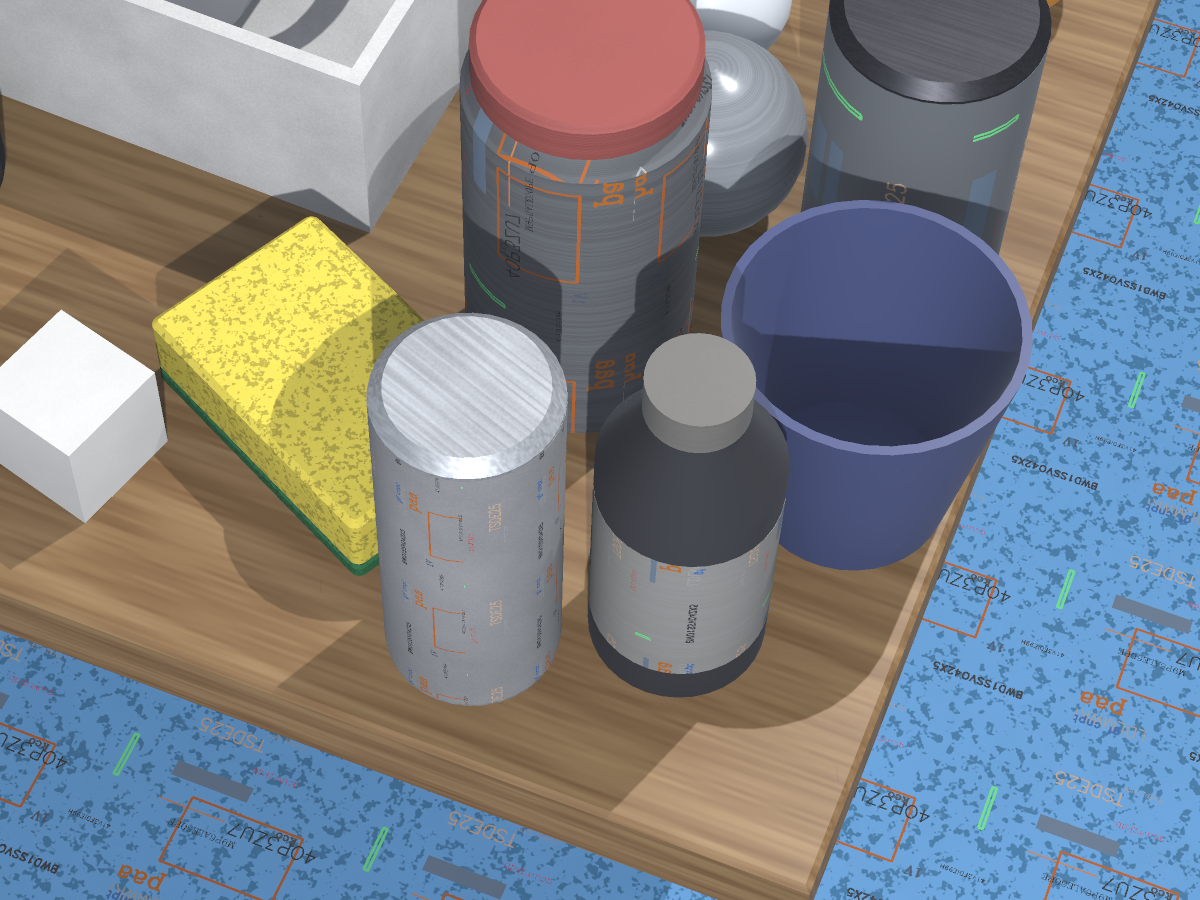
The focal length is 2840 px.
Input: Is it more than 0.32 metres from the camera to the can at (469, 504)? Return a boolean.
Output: true
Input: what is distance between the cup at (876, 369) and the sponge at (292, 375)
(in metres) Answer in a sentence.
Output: The distance separating the cup at (876, 369) and the sponge at (292, 375) is roughly 0.182 metres.
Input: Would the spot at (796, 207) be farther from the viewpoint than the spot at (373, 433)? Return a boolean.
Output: true
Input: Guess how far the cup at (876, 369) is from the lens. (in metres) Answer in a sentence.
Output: The range from the camera to the cup at (876, 369) is 0.891 metres.
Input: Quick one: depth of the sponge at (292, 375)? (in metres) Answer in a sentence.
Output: In camera coordinates, the sponge at (292, 375) has a depth of 0.871 metres.
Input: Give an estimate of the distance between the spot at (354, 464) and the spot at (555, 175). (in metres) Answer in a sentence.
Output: The actual distance between the spot at (354, 464) and the spot at (555, 175) is close to 0.122 metres.
